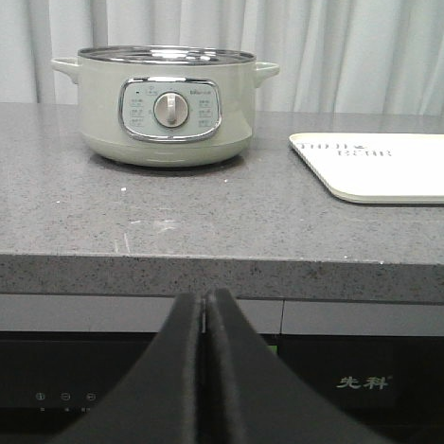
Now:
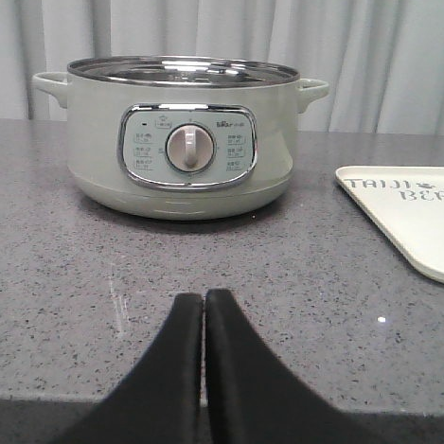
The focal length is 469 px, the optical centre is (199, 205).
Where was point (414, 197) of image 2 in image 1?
[347, 154]
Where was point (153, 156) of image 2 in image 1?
[144, 116]
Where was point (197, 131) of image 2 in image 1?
[176, 97]
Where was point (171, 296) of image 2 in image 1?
[158, 209]
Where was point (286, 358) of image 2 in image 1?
[233, 237]
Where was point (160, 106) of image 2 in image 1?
[149, 79]
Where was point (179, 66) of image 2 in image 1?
[164, 54]
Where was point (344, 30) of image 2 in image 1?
[303, 25]
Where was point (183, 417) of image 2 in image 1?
on the gripper
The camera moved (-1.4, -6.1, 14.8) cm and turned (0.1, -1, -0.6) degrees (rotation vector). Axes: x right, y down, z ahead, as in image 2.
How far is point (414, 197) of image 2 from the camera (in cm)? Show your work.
In image 1: (347, 154)
Lens distortion: small
Corrected for the turn = (347, 154) rotated by (-0.1, 1, 0.6) degrees = (357, 156)
Parallax in x = 357 - 414 = -57 px
Pixels from centre = 357 - 199 = 158 px
Depth = (focal length · move right - pixels from centre · move ahead) / parallax = (469 · (-1.4) - 158 · 14.8) / (-57) = (-656.6 - 2338.4) / (-57) = -2995 / (-57) = 52.5 cm
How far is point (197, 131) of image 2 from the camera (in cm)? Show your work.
In image 1: (176, 97)
Lens distortion: small
Corrected for the turn = (176, 97) rotated by (-0.1, 1, 0.6) degrees = (185, 98)
Parallax in y = 98 - 131 = -33 px
Pixels from centre = 98 - 205 = -107 px
Depth = (focal length · move down - pixels from centre · move ahead) / parallax = (469 · (-6.1) - (-107) · 14.8) / (-33) = (-2860.9 - (-1583.6)) / (-33) = -1277.3 / (-33) = 38.7 cm
